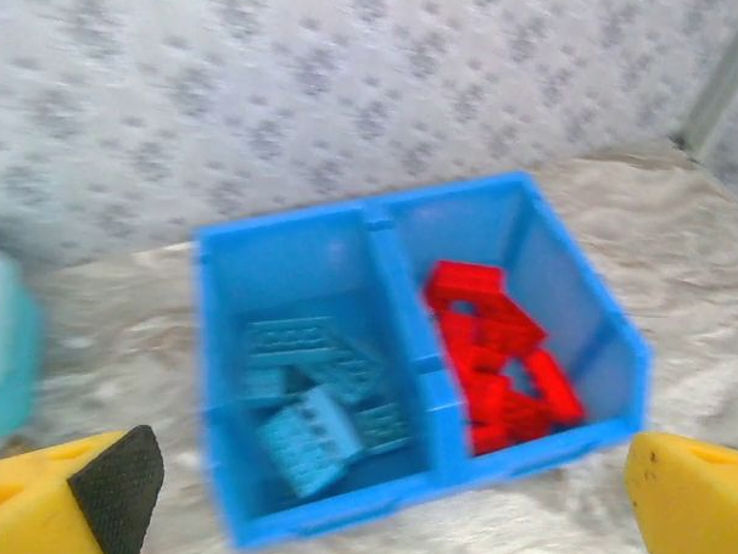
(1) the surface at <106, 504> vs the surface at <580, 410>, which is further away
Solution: surface at <580, 410>
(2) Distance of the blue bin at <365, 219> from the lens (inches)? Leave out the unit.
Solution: 16
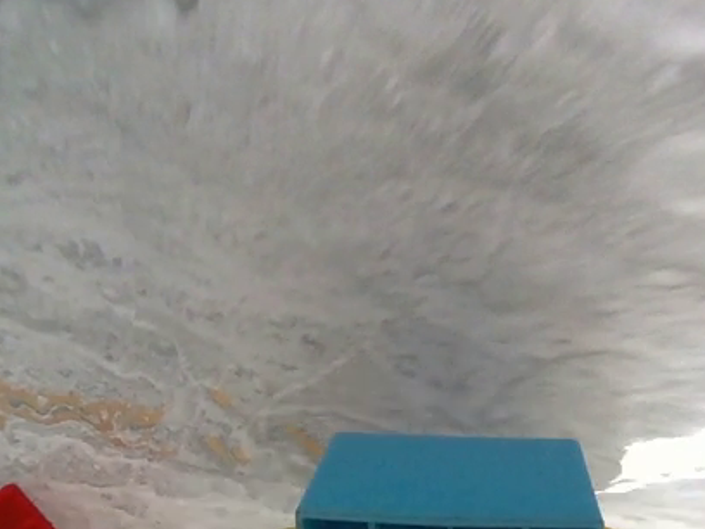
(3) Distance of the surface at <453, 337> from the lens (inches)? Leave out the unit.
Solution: 4
